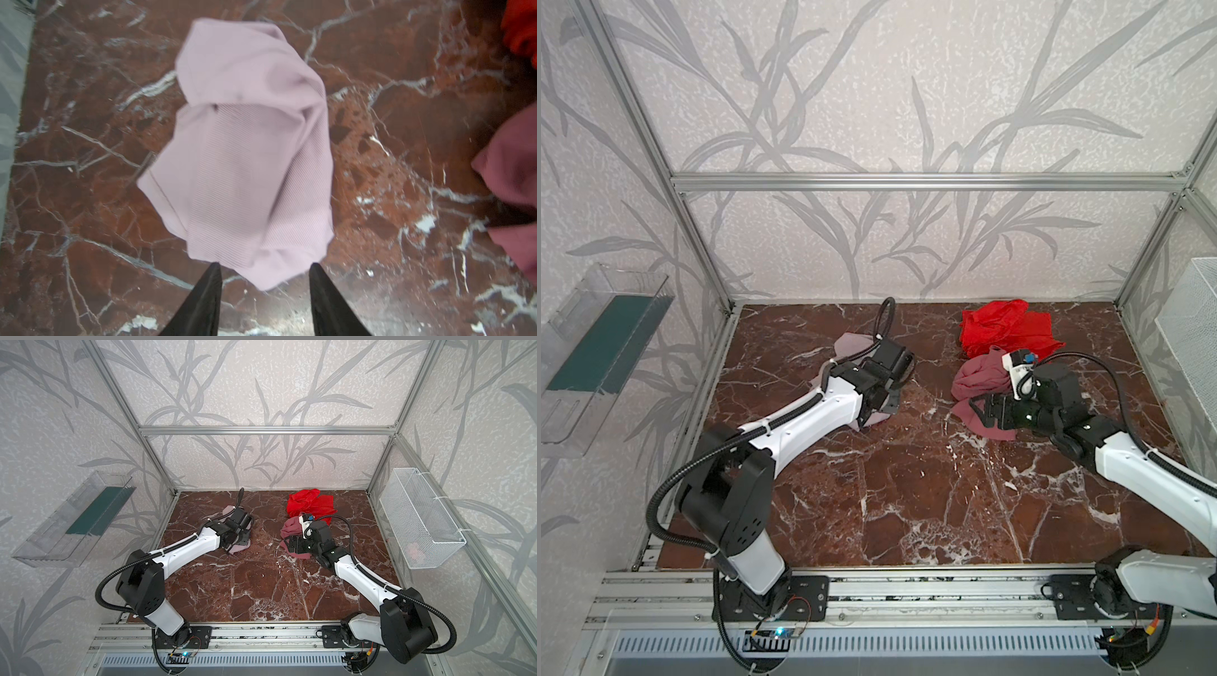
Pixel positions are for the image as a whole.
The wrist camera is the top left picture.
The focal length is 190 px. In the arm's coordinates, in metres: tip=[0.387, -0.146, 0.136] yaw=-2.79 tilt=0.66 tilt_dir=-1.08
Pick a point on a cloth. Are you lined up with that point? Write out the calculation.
Cloth: at (250, 146)
Going straight down, the gripper lands at: (274, 244)
Gap right in the image ≈ -0.020 m
Gap up in the image ≈ 0.081 m
Image right, in the arm's axes = (cos(yaw), sin(yaw)) = (cos(-2.79), sin(-2.79)) = (-0.939, -0.344)
Image up, in the arm's axes = (-sin(yaw), cos(yaw)) = (0.344, -0.939)
Move = gap right × image right + gap up × image up = -0.020 × (-0.939, -0.344) + 0.081 × (0.344, -0.939) = (0.047, -0.069) m
Goal = tip + move = (0.387, -0.146) + (0.047, -0.069) = (0.434, -0.215) m
Distance to move = √(0.047² + (-0.069)²) = 0.083 m
Lined up (within 0.02 m)? 0.083 ≥ 0.02, so no
